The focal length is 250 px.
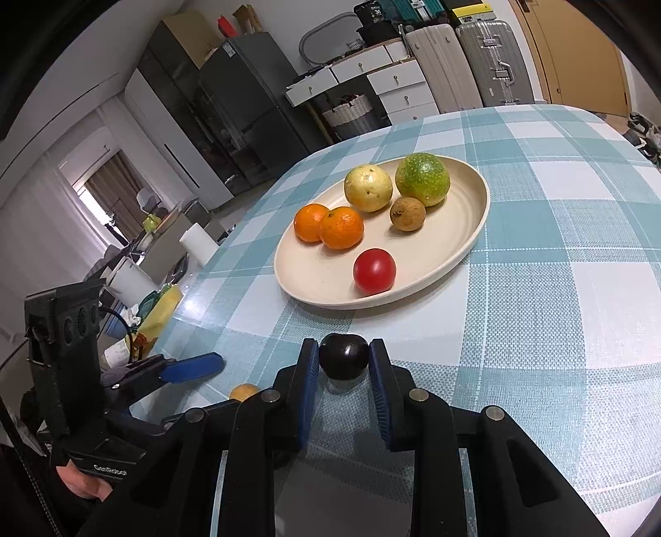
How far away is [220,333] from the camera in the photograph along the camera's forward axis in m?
0.248

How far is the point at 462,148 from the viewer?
0.267 m

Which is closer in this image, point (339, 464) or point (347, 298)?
point (339, 464)

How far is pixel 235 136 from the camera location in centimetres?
198.7

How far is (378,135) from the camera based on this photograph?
0.451 m

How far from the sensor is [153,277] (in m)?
0.957

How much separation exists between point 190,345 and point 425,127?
50.3 cm

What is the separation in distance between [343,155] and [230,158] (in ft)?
7.884

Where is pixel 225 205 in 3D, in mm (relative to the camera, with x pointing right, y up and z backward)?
(-1491, 1029, -2879)

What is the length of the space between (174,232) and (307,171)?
3.100 ft

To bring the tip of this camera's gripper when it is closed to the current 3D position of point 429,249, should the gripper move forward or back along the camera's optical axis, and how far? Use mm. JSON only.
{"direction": "forward", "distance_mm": 50}

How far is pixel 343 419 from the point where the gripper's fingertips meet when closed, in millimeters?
39

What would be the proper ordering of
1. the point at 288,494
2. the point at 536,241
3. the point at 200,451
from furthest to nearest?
1. the point at 536,241
2. the point at 288,494
3. the point at 200,451

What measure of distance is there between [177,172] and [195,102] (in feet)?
3.682

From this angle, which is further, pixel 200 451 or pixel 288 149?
pixel 288 149

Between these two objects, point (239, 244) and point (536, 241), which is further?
point (239, 244)

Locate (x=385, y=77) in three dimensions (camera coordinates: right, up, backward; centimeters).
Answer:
(26.5, 129.2, -115.5)

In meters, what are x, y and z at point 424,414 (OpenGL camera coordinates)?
(0.025, -0.039, -0.068)

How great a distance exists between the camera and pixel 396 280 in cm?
17.6

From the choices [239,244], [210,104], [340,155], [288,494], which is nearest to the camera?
[288,494]

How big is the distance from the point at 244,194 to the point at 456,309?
3.016 meters

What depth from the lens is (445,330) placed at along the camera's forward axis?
0.137 metres

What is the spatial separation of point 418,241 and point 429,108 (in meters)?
1.581

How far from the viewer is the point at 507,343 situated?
0.369 feet

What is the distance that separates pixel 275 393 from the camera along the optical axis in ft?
0.256

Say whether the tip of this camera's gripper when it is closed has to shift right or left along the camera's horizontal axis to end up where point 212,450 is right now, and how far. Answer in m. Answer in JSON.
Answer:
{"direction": "left", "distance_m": 0.042}

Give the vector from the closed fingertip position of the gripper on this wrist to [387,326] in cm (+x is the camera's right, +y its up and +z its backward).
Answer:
(2.8, 1.1, -2.9)
